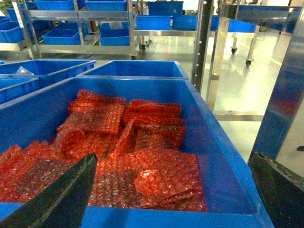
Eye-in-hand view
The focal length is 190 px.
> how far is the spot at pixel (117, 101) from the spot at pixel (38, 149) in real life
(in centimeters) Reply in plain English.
roughly 26.1 cm
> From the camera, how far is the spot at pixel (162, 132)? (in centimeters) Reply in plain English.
Roughly 45.8 cm from the viewpoint.
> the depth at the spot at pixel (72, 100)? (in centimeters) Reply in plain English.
Depth: 53.9 cm.
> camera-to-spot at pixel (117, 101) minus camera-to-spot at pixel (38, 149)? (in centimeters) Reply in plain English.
Around 23.0 cm, I think.
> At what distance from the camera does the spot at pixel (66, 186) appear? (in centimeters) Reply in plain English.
Estimated at 7.3 cm.
